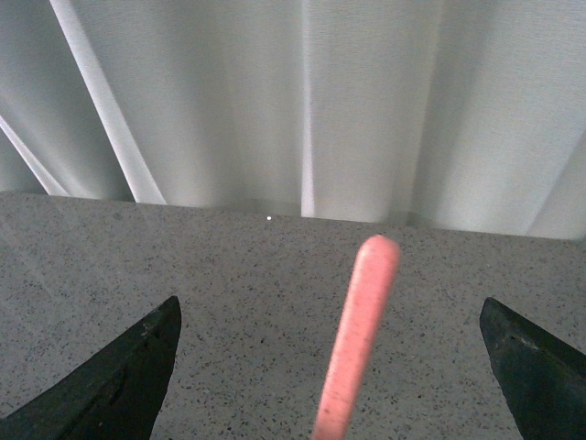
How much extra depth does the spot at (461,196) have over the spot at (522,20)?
Approx. 0.109 m.
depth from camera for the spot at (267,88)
Approx. 0.339 m.
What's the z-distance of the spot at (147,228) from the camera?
Approx. 0.393 m.
